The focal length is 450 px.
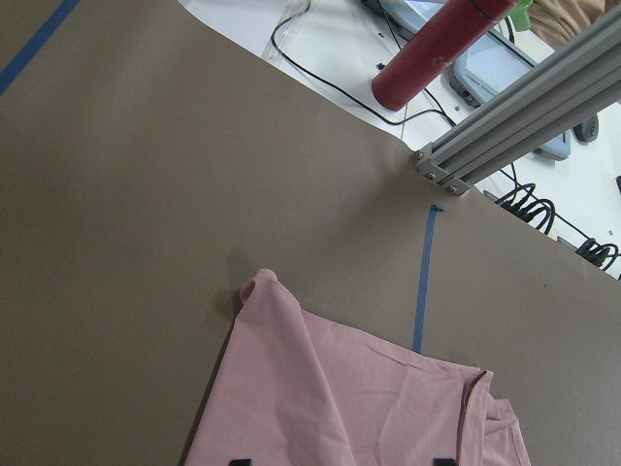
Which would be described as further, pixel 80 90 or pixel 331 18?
pixel 331 18

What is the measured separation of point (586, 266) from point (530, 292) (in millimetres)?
147

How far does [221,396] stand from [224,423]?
0.018m

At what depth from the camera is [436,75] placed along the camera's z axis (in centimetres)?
64.4

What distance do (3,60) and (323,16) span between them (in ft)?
1.626

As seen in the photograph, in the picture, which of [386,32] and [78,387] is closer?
[78,387]

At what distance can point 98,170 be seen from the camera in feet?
1.120

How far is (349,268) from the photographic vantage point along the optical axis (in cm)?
42.2

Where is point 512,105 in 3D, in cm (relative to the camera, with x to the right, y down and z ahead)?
(18.2, -11.8, 40.7)

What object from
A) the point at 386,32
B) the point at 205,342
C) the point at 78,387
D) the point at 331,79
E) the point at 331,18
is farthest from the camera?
the point at 386,32

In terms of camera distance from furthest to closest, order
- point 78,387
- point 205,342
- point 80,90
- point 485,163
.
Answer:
point 485,163
point 80,90
point 205,342
point 78,387

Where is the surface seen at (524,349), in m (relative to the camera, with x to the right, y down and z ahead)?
(0.236, 0.126, 0.498)

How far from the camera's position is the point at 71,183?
0.328 m

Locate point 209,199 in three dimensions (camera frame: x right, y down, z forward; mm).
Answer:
(-85, -30, 378)

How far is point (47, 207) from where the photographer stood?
1.030 feet

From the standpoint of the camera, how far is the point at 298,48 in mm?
652

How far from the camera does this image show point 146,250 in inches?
13.23

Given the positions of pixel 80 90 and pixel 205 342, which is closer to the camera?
pixel 205 342

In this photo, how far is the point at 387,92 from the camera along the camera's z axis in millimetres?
687

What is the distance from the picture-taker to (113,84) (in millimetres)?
373

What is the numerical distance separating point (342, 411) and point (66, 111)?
319 mm

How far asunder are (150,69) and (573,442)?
1.866ft

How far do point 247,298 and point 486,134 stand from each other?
0.284m
